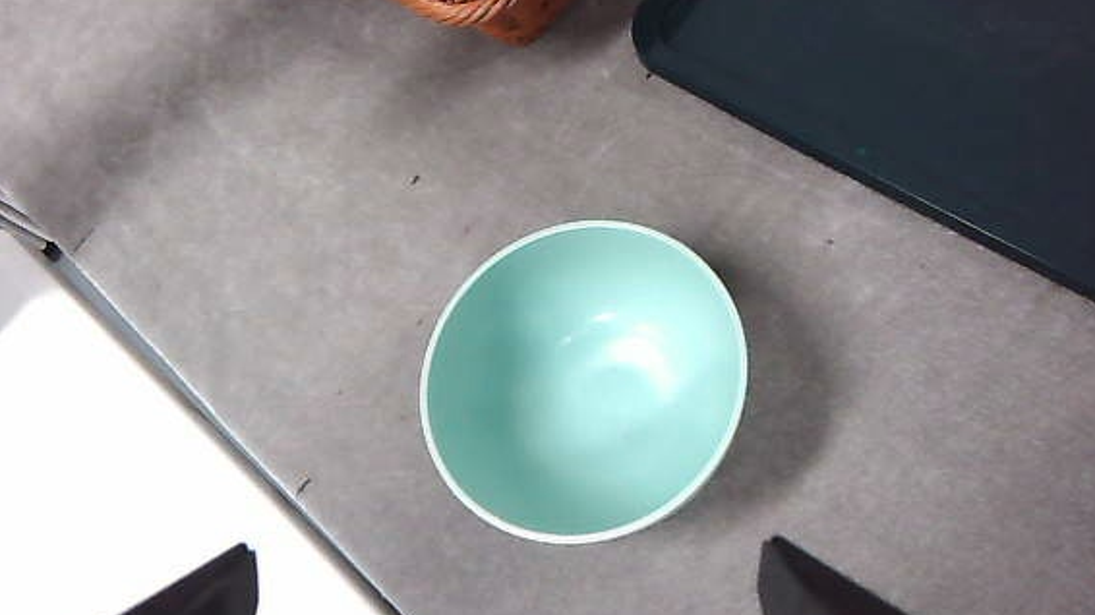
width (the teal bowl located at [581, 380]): 12cm
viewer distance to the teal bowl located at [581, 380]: 36cm
